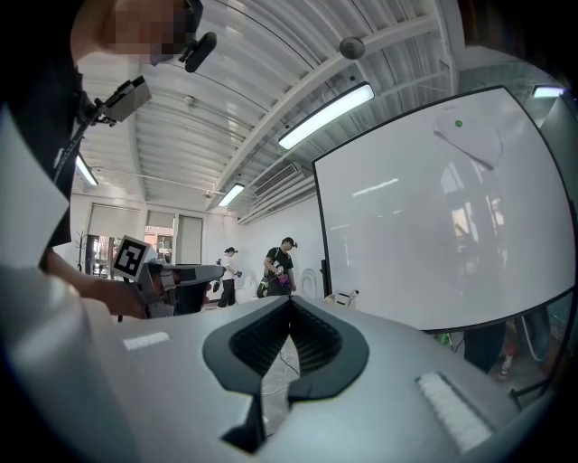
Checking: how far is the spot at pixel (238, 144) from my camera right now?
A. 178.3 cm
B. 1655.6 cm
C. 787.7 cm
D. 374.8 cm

A

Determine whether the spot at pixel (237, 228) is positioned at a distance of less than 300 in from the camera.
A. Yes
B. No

A

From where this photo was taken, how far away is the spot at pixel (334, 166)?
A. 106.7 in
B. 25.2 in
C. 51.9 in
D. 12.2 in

B

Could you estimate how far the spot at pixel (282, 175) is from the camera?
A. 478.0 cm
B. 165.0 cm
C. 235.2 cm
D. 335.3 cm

C

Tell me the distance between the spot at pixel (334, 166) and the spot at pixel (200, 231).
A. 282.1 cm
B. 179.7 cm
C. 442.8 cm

C

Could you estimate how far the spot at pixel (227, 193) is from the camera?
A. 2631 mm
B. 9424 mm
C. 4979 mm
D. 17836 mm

A

